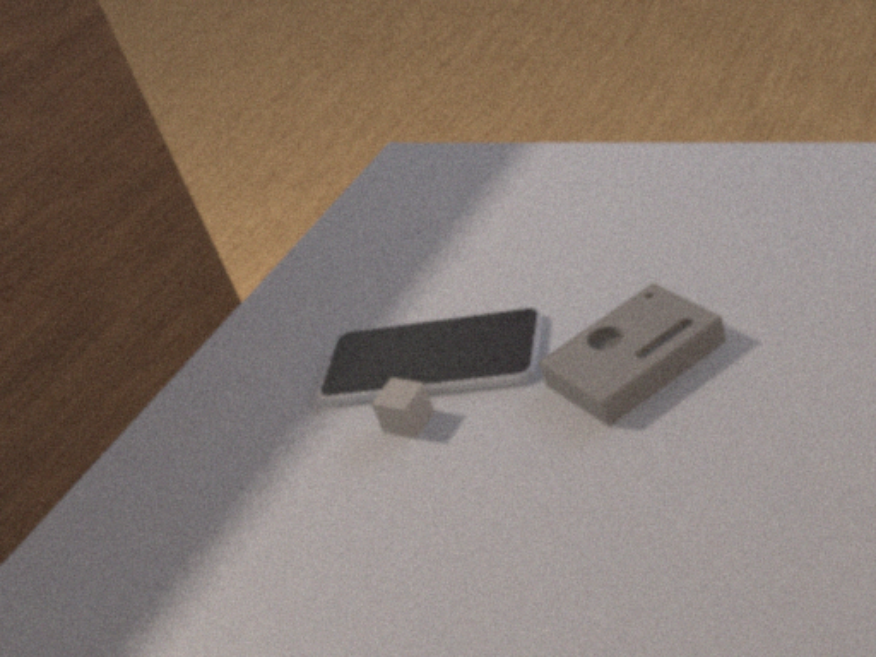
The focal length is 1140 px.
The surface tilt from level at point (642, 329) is 0°.
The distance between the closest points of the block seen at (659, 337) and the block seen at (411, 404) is 7 cm.
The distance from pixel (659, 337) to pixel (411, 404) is 16 cm.
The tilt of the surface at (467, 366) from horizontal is 0°.
